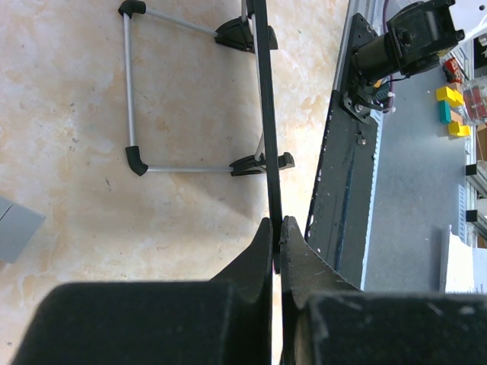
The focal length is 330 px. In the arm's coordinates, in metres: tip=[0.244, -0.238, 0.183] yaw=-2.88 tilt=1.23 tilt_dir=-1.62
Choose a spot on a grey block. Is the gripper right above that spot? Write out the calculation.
Grey block: pixel (6, 241)
Where the gripper would land: (148, 243)
Error right in the picture ≈ -0.094 m
Error up in the picture ≈ -0.005 m
Picture right, in the arm's axes = (cos(yaw), sin(yaw)) = (cos(-2.88), sin(-2.88)) = (-0.966, -0.259)
Picture up, in the arm's axes = (-sin(yaw), cos(yaw)) = (0.259, -0.966)
Move = error right * picture right + error up * picture up = -0.094 * (-0.966, -0.259) + (-0.005) * (0.259, -0.966) = (0.090, 0.029) m
Target = tip + move = (0.244, -0.238) + (0.090, 0.029) = (0.334, -0.209) m
Length of the move = sqrt(0.090^2 + 0.029^2) = 0.095 m
Lined up (within 0.02 m)? 0.095 >= 0.02, so no
